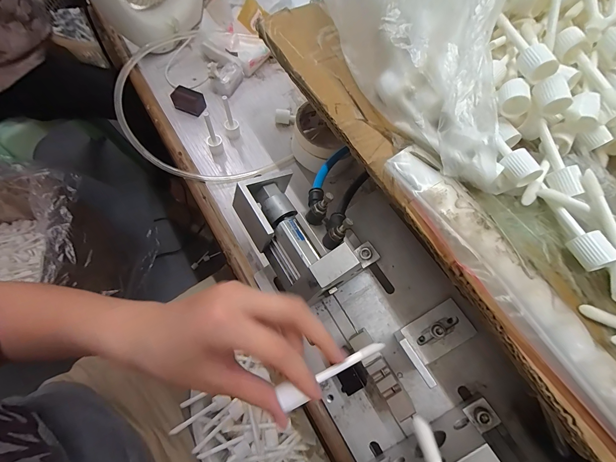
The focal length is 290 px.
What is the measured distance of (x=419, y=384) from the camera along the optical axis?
253mm

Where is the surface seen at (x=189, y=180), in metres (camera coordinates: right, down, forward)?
(-0.149, -0.063, 0.360)

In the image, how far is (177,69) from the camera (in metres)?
0.447

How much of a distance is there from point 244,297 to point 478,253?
147 mm

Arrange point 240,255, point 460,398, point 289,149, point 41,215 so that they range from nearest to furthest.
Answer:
point 460,398 → point 240,255 → point 289,149 → point 41,215

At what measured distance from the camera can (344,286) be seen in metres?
0.285

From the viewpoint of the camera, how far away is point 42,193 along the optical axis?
0.611m

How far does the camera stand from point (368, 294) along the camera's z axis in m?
0.279

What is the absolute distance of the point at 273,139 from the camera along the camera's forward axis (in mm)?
408

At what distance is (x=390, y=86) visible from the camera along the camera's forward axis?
232 mm

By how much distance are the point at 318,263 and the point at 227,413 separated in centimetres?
32.2

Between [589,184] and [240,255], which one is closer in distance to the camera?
[589,184]

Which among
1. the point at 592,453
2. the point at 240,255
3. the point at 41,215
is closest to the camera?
the point at 592,453

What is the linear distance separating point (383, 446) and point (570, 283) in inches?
7.65

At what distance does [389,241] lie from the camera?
284 mm

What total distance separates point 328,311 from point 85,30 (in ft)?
3.159

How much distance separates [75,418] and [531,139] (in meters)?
0.516

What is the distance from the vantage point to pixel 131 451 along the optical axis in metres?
0.318

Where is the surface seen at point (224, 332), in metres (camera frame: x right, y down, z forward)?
(-0.049, 0.059, 0.169)

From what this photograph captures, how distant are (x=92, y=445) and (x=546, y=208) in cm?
46.6

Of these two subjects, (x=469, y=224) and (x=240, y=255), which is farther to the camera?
(x=240, y=255)

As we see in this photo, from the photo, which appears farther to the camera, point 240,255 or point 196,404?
point 196,404

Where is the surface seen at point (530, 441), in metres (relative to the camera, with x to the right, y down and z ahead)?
(0.175, 0.165, 0.226)
